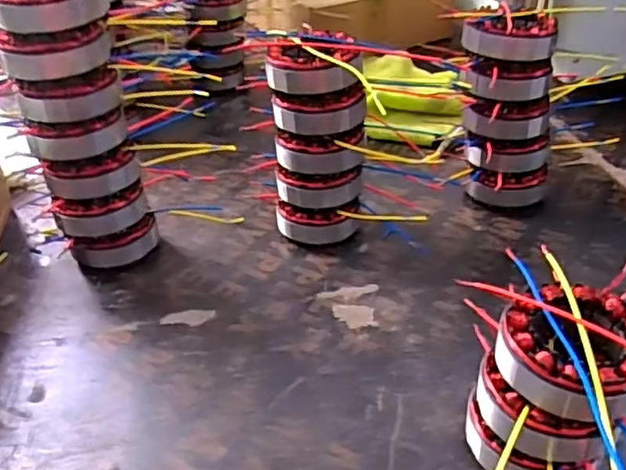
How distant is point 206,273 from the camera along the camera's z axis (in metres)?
0.608

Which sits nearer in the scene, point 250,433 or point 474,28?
point 250,433

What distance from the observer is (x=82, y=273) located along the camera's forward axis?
0.621 metres

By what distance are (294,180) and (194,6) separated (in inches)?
16.07

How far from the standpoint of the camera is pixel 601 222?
639 mm

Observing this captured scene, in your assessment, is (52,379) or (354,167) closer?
(52,379)

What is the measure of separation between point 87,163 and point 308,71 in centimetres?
21.4

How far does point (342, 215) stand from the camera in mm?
621

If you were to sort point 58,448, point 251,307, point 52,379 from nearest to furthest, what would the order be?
1. point 58,448
2. point 52,379
3. point 251,307

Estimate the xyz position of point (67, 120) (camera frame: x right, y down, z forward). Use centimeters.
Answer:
(-20.5, -9.6, 52.9)

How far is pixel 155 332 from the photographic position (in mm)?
548

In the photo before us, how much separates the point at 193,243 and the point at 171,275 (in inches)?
2.02

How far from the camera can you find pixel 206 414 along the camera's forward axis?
0.470 meters

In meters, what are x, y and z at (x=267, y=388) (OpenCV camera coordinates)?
(-0.035, 0.119, 0.488)

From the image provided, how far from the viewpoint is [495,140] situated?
2.056ft

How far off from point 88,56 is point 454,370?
395 millimetres

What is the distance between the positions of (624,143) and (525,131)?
232 mm

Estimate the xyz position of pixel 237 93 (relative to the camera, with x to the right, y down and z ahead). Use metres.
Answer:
(-0.114, -0.214, 0.951)

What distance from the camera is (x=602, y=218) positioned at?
643mm

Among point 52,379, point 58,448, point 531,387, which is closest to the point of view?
point 531,387

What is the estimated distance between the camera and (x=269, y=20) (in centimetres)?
111.1

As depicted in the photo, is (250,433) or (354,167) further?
(354,167)
